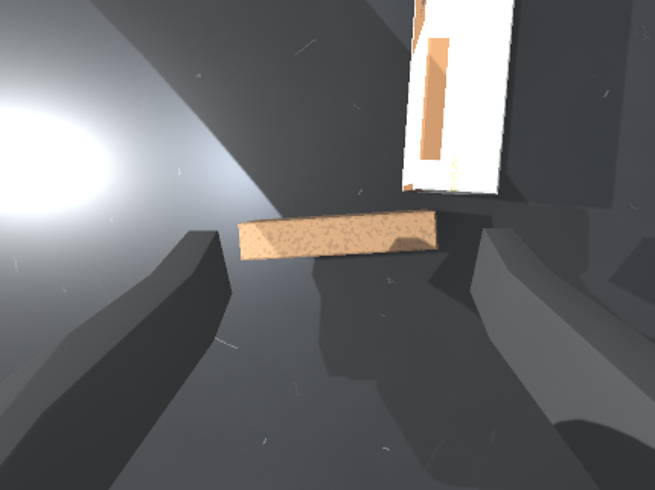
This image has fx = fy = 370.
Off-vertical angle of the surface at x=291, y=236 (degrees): 90°
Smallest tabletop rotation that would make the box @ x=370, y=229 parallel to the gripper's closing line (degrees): 3°
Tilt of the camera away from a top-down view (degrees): 10°
